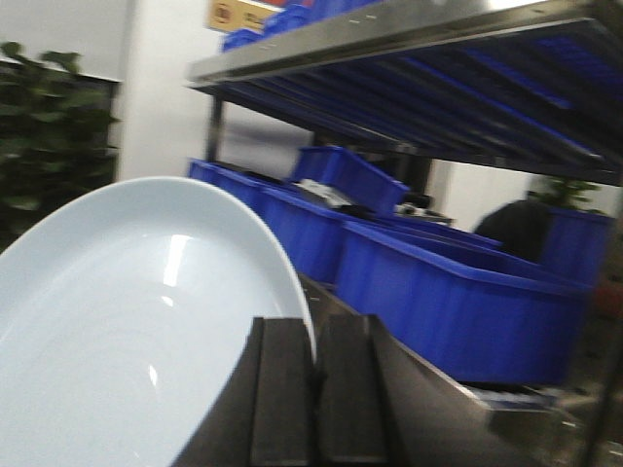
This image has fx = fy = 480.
Query: Depth difference? the surface at x=310, y=261 vs. the plate at x=128, y=322.
Result: 92.7 centimetres
Query: Depth of the surface at x=275, y=449 from the viewer?
Result: 7.1 centimetres
Query: The surface at x=268, y=412 vs the surface at x=607, y=362: is the first one nearer the camera? (Y/N)
Result: Y
Query: Range to the surface at x=585, y=344?
Result: 68.0 centimetres
